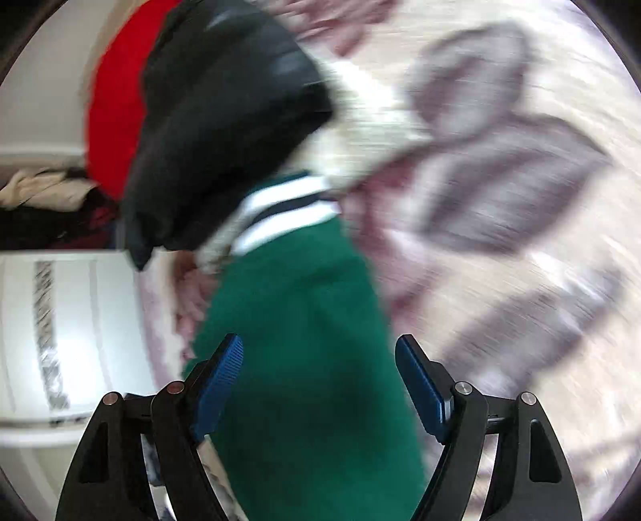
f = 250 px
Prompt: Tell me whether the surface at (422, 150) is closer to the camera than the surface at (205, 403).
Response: no

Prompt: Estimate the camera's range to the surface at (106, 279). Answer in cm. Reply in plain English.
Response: Estimated at 82.7 centimeters.

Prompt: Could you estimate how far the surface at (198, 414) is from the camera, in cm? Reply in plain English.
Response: I'd estimate 6.3 centimeters.

